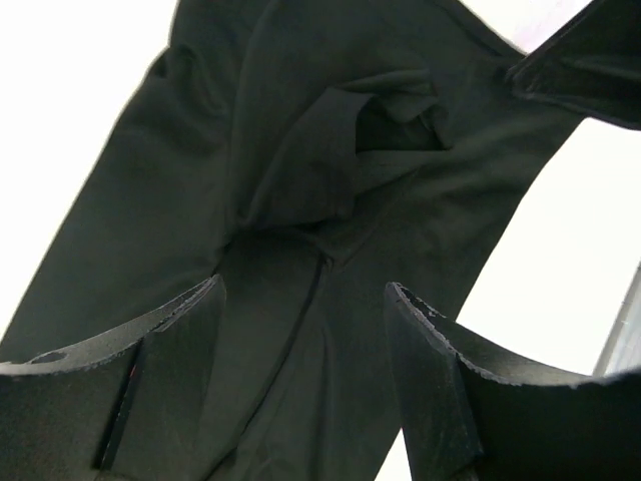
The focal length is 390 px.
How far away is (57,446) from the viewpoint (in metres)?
0.061

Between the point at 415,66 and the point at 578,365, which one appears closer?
the point at 415,66

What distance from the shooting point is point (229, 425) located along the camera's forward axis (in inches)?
9.58

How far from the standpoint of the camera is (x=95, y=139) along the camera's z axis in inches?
8.95

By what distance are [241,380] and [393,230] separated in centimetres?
13.4

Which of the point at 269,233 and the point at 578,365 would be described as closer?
the point at 269,233

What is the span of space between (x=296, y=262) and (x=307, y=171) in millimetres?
57

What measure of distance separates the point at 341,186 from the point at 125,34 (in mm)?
155

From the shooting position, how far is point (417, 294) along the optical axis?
0.259 metres

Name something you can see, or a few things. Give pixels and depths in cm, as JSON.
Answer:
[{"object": "black t-shirt", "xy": [300, 130], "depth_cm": 22.7}]

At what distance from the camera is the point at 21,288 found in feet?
0.735

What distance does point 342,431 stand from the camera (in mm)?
254

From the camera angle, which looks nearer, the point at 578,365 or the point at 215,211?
the point at 215,211

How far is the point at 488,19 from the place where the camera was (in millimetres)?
267

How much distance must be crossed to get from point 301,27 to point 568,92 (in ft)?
0.499

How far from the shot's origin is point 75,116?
22.5cm

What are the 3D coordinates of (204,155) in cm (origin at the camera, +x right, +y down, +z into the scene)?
(-6.7, -5.1, 22.9)

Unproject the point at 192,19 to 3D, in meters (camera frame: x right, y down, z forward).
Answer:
(-0.070, -0.124, 0.215)
